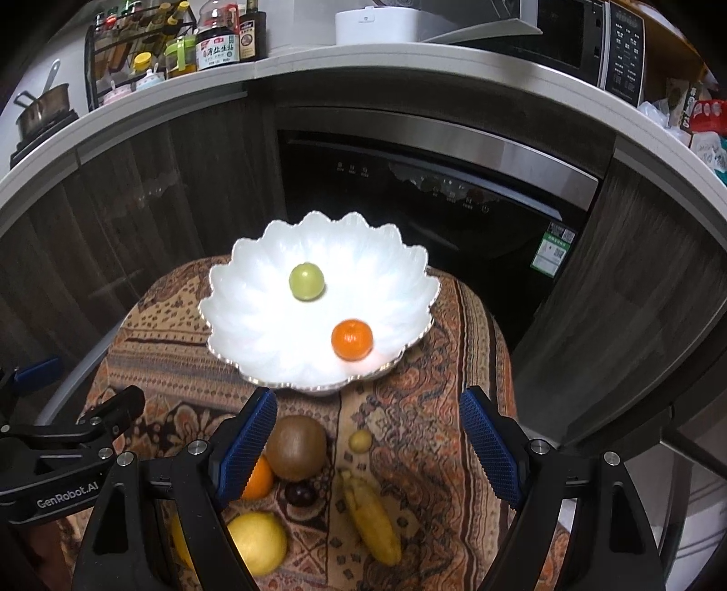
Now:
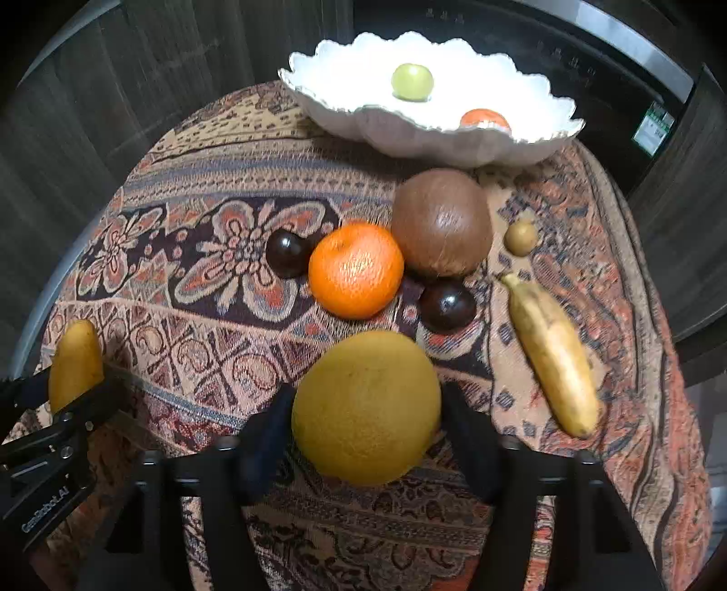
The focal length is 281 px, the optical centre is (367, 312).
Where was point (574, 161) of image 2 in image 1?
[451, 327]
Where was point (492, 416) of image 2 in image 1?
[328, 550]
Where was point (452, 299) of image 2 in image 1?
[299, 492]
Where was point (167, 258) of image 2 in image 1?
[150, 440]
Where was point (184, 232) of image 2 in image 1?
[158, 426]
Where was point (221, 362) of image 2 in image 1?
hidden
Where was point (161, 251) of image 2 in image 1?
[146, 434]
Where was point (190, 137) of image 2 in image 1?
[150, 321]
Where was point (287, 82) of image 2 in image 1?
[204, 319]
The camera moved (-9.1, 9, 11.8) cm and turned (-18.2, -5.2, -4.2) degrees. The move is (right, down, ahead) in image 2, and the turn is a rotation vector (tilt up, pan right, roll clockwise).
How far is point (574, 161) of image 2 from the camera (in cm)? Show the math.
In image 1: (451, 327)
Lens distortion: too large to triangulate
Depth ≈ 21.9 cm
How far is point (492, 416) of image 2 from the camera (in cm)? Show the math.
In image 1: (328, 550)
Lens distortion: too large to triangulate
Depth ≈ 12.3 cm
